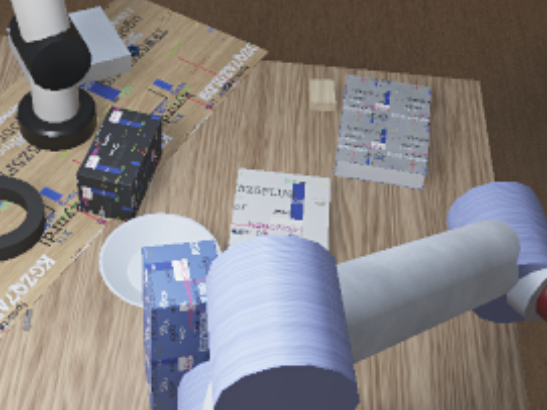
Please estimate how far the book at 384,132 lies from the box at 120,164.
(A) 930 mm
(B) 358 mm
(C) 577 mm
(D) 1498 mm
(B)
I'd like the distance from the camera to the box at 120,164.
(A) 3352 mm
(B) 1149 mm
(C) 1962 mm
(B)
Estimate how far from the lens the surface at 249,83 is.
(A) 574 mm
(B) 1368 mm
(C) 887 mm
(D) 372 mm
(B)
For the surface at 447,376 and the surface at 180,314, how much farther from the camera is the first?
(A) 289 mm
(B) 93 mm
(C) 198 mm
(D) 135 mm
(C)
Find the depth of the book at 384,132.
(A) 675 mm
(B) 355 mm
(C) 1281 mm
(C)
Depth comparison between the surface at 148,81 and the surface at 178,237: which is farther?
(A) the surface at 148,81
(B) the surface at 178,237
(A)
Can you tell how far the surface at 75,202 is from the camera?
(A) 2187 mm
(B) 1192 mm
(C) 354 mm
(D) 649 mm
(B)
